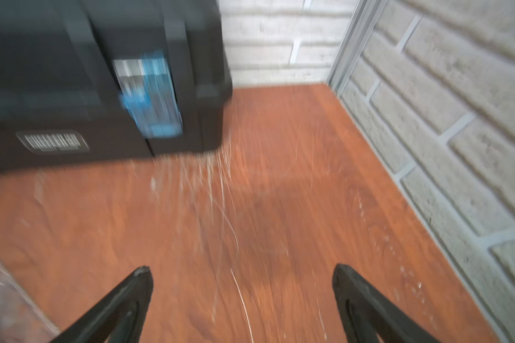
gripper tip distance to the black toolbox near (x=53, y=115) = 23 cm
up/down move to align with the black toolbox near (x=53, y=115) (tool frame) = up: 5 cm
